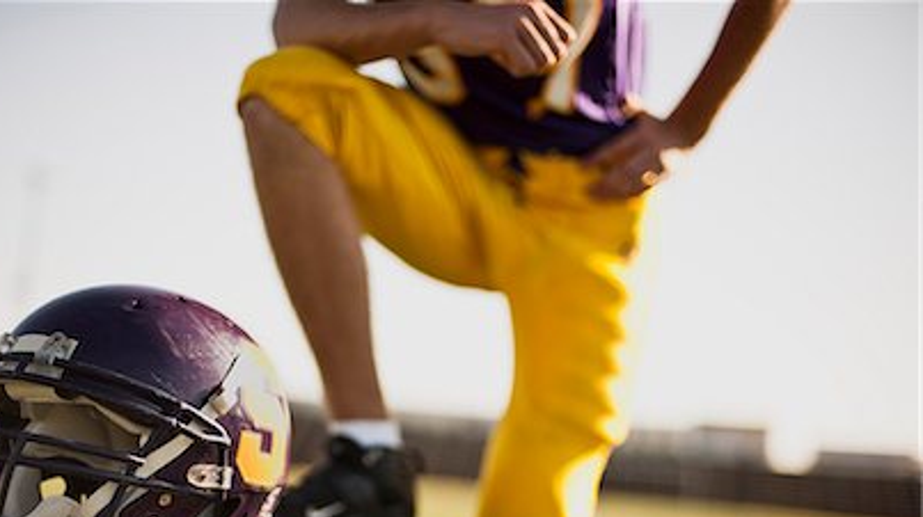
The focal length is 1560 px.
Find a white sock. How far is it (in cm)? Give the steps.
Pixel: (369, 433)
Edges: (330, 426), (401, 438)
Size in the image = sqrt((401 - 330)^2 + (438 - 426)^2) = 72 px
Actual size: about 7.9 cm
Distance = focal length * actual size / size in the image = 1560 * 7.9 / 72 = 171.2 cm
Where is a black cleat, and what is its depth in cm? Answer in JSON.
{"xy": [351, 504], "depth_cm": 167.9}
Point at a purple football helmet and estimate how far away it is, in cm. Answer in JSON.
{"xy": [117, 438], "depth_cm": 133.4}
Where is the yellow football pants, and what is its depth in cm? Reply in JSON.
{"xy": [493, 255], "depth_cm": 190.6}
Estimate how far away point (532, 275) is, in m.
1.88
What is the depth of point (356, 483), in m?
1.69
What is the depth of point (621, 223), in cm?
192.5
